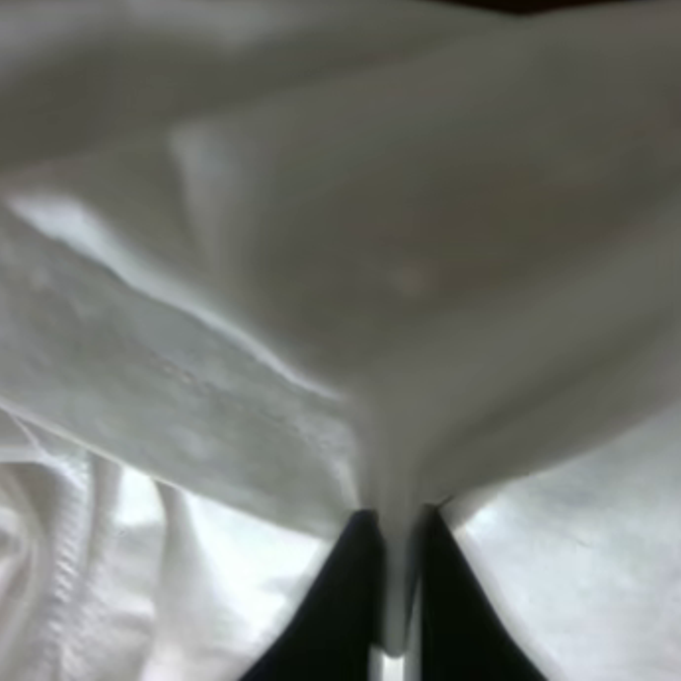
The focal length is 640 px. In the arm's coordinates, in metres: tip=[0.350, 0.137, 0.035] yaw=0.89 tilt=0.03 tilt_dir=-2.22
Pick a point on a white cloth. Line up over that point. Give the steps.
White cloth: pixel (326, 255)
Going straight down, the gripper lands at: (401, 422)
Error right in the image ≈ -0.014 m
Error up in the image ≈ 0.033 m
Image right, in the arm's axes = (cos(yaw), sin(yaw)) = (cos(0.89), sin(0.89)) = (0.629, 0.777)
Image up, in the arm's axes = (-sin(yaw), cos(yaw)) = (-0.777, 0.629)
Move = error right × image right + error up × image up = -0.014 × (0.629, 0.777) + 0.033 × (-0.777, 0.629) = (-0.034, 0.010) m
Goal = tip + move = (0.350, 0.137) + (-0.034, 0.010) = (0.316, 0.147) m
Distance to move = √((-0.034)² + 0.010²) = 0.035 m
Lined up to begin with (within 0.02 m)? 0.035 ≥ 0.02, so no
